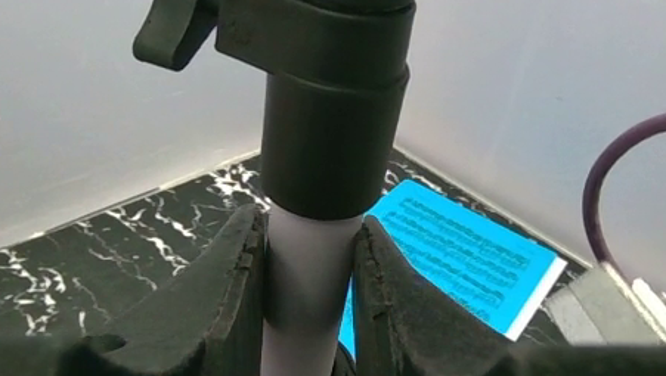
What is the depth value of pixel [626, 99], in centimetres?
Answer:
Approximately 71.6 centimetres.
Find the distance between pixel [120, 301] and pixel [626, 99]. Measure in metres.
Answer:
Straight line: 0.578 metres.
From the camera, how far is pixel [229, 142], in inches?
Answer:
Estimated at 32.0 inches.
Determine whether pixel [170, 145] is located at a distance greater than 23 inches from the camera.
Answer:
yes
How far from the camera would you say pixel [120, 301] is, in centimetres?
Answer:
Depth: 59.5 centimetres.
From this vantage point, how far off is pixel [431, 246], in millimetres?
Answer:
740 millimetres.
